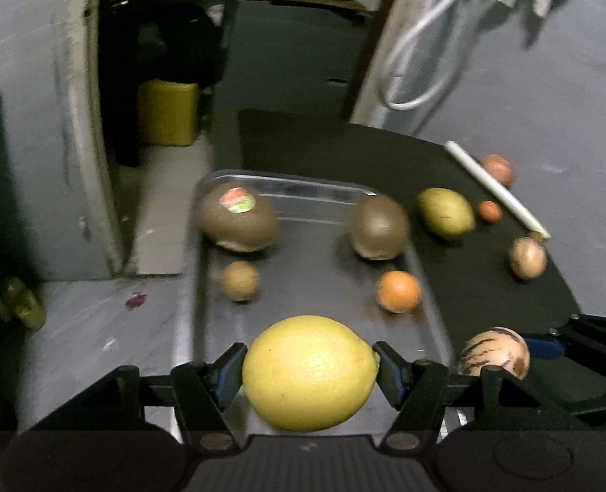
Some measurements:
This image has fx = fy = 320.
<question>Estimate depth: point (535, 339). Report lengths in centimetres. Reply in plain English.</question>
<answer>Maybe 17.5 cm.</answer>
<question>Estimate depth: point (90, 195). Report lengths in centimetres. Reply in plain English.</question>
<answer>Point (90, 195) sits about 74.0 cm away.</answer>
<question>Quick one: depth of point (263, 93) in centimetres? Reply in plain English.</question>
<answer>About 103.0 cm from the camera.</answer>
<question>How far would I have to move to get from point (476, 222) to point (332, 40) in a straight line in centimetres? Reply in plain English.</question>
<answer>Just about 86.7 cm.</answer>
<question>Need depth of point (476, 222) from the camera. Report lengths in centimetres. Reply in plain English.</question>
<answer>About 39.6 cm from the camera.</answer>
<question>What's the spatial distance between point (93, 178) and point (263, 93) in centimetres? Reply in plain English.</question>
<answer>Approximately 63.6 cm.</answer>
